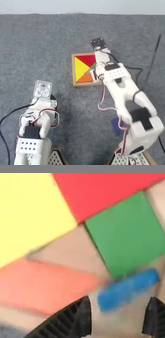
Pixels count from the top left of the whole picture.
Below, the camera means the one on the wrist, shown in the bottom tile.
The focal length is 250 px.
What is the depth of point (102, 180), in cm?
14.6
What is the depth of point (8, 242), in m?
0.148
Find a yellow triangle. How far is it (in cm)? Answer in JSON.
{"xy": [20, 216], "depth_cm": 14.8}
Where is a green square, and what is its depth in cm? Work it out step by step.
Location: (127, 232)
Edge pixels: (113, 206), (145, 267)
Span in pixels = sqrt((145 - 113)**2 + (267 - 206)**2) = 69 px
True span ~ 4.0 cm
Distance from the camera = focal length * true span / span in pixels = 250 * 4.0 / 69 = 14.5 cm
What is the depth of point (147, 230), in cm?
14.6
